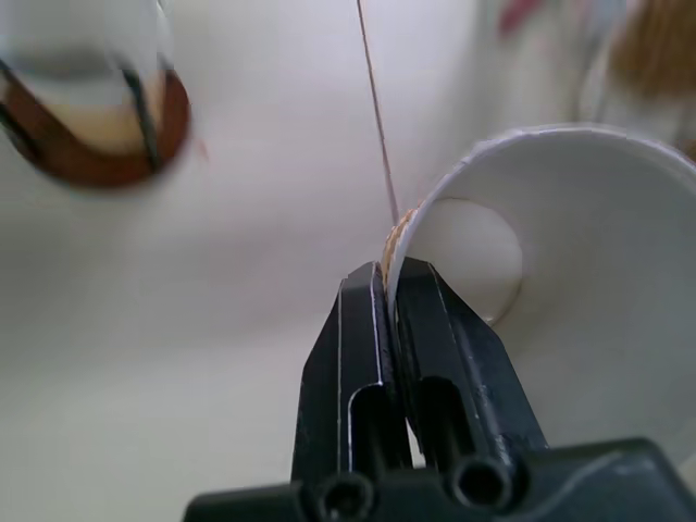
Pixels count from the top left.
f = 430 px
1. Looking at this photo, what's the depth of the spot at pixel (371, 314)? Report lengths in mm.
The camera is 72 mm from the spot at pixel (371, 314).
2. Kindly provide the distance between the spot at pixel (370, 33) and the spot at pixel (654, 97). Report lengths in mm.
200 mm or so.
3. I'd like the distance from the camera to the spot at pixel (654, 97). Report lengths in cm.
Looks like 26 cm.
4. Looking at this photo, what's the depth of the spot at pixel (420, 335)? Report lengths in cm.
It's about 7 cm away.
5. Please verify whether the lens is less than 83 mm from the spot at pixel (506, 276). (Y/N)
N
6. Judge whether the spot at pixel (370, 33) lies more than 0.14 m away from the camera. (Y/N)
Y
